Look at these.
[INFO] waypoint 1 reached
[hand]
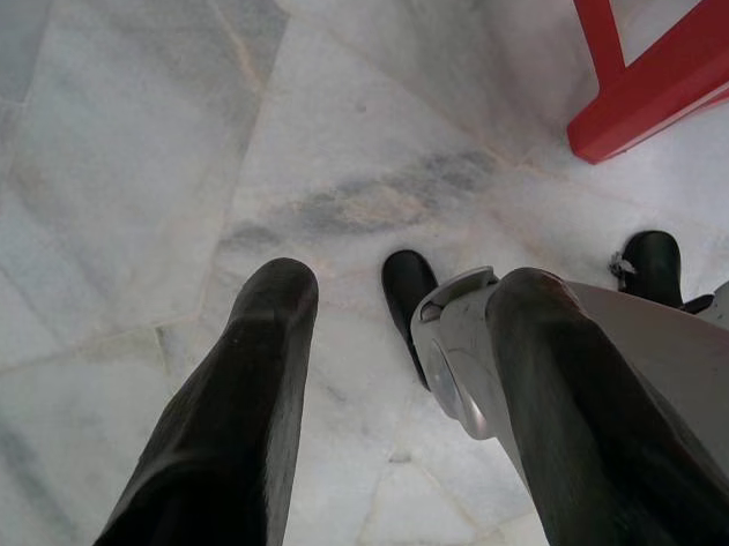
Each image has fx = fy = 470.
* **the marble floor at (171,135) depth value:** 0.65 metres
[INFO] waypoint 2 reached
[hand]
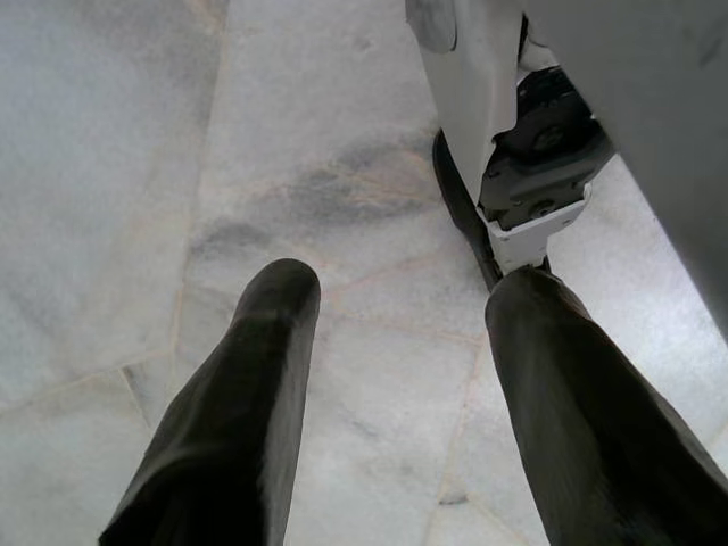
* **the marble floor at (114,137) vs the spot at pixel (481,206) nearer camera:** the spot at pixel (481,206)
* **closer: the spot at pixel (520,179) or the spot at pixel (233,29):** the spot at pixel (520,179)
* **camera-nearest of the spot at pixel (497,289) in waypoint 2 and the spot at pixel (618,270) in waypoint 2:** the spot at pixel (497,289) in waypoint 2
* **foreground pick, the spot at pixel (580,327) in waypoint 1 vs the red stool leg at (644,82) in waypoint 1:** the spot at pixel (580,327) in waypoint 1
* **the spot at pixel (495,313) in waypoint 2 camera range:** 0.10 metres
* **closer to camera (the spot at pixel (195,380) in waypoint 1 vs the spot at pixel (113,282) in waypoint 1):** the spot at pixel (195,380) in waypoint 1
